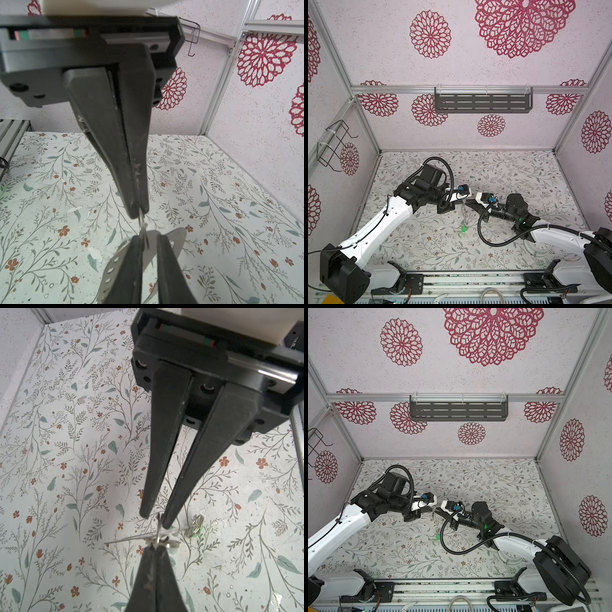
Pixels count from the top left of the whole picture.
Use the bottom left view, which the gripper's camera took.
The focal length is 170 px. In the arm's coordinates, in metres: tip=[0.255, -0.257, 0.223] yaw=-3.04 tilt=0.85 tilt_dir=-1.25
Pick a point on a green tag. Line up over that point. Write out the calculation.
Green tag: at (191, 534)
Going straight down, the gripper lands at: (182, 536)
Offset right in the image ≈ 0.015 m
Offset up in the image ≈ 0.001 m
Image right, in the arm's axes = (cos(yaw), sin(yaw)) = (cos(-3.04), sin(-3.04)) = (-0.995, -0.101)
Image up, in the arm's axes = (-sin(yaw), cos(yaw)) = (0.101, -0.995)
Move = offset right × image right + offset up × image up = 0.015 × (-0.995, -0.101) + 0.001 × (0.101, -0.995) = (-0.015, -0.003) m
New position = tip + move = (0.255, -0.257) + (-0.015, -0.003) = (0.240, -0.260) m
Length of the move = √((-0.015)² + (-0.003)²) = 0.015 m
Lined up before the move (within 0.02 m)? 0.015 < 0.02, so yes
